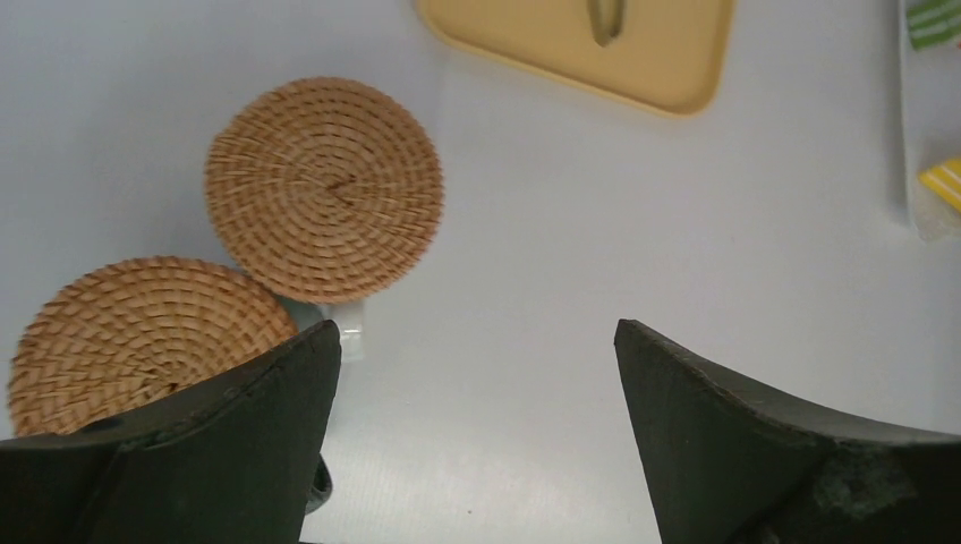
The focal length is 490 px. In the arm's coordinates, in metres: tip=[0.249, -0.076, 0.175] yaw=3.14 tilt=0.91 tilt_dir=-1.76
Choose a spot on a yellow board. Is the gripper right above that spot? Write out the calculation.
Yellow board: pixel (652, 65)
Where the gripper would land: (417, 304)
Error right in the picture ≈ 0.167 m
Error up in the picture ≈ 0.168 m
Picture right, in the arm's axes = (cos(yaw), sin(yaw)) = (cos(3.14), sin(3.14)) = (-1.000, 0.002)
Picture up, in the arm's axes = (-sin(yaw), cos(yaw)) = (-0.002, -1.000)
Move = error right × picture right + error up × picture up = 0.167 × (-1.000, 0.002) + 0.168 × (-0.002, -1.000) = (-0.167, -0.168) m
Goal = tip + move = (0.249, -0.076) + (-0.167, -0.168) = (0.082, -0.244) m
Distance to move = √((-0.167)² + (-0.168)²) = 0.237 m
Lined up (within 0.02 m)? 0.237 ≥ 0.02, so no
